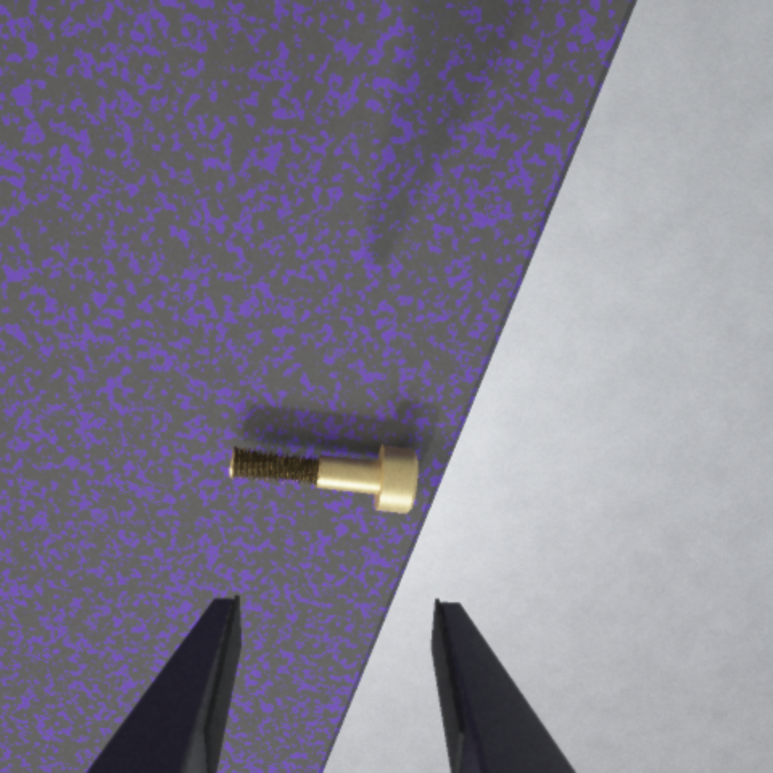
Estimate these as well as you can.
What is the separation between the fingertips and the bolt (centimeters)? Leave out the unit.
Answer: 4.8
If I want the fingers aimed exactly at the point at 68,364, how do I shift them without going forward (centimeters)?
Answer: 6.2 left, 2.3 up
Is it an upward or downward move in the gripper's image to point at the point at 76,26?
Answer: up
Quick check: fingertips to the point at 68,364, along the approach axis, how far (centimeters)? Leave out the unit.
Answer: 5.8
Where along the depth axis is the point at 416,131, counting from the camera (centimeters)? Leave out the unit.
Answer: 13.7
